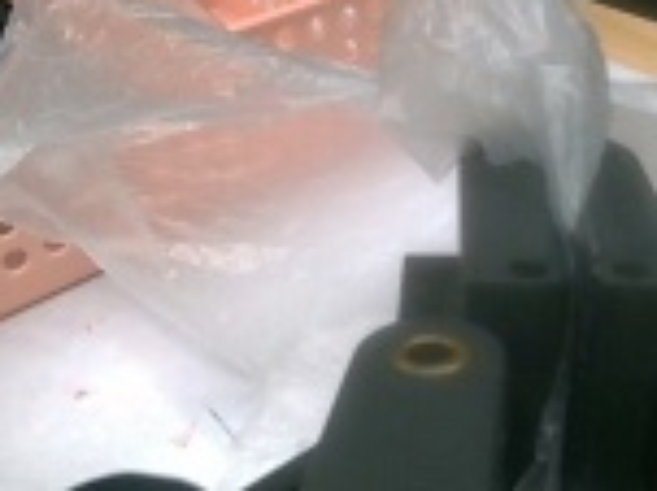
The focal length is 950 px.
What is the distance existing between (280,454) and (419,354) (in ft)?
0.738

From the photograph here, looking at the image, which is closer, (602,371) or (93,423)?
(602,371)

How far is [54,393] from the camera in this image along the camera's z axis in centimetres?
32.7

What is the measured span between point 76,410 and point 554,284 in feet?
0.856

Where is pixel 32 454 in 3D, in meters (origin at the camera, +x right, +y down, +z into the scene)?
(-0.088, 0.063, 0.307)

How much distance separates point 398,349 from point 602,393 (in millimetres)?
20

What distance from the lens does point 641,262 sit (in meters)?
0.082

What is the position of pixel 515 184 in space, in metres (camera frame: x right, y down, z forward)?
(0.021, -0.007, 0.103)

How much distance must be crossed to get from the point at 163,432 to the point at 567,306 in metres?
0.239

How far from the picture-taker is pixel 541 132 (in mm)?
108

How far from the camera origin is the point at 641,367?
0.080 m

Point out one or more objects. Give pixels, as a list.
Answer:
- clear plastic bag [263,167]

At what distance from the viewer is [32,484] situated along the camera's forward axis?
0.971 ft

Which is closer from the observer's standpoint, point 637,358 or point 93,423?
point 637,358

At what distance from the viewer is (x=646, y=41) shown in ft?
1.752

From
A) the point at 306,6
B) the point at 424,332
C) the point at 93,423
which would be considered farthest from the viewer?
the point at 306,6

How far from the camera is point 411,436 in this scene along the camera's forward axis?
64 mm

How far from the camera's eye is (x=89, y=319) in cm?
35.7
